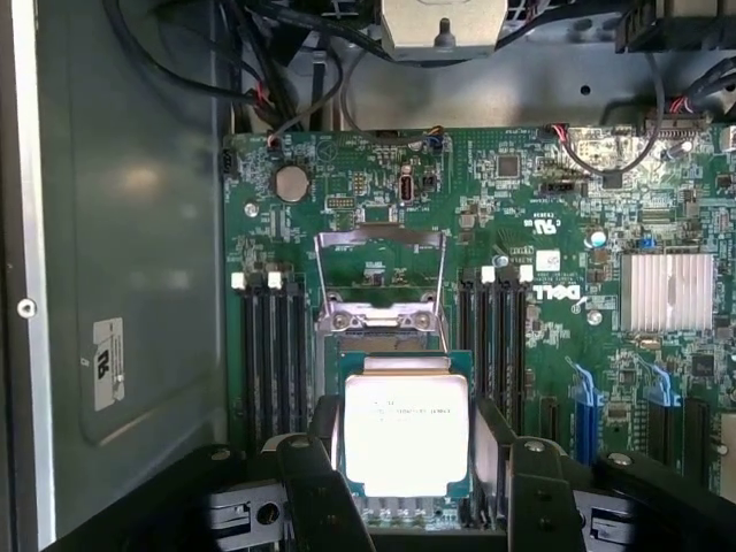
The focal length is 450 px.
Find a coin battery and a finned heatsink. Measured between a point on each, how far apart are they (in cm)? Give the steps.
Coin battery: pixel (290, 183), depth: about 25.3 cm
Finned heatsink: pixel (667, 293), depth: about 23.9 cm
Gap in the image plane: about 21.2 cm
Depth gap = 25.3 - 23.9 = 1.4 cm
Distance = sqrt(gap in the image plane^2 + depth gap^2) = sqrt(21.2^2 + 1.4^2) = 21.2 cm
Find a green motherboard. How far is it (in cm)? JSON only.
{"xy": [552, 196], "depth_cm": 25.0}
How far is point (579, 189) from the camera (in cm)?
25.0
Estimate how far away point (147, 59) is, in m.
0.171
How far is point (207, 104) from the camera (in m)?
0.244
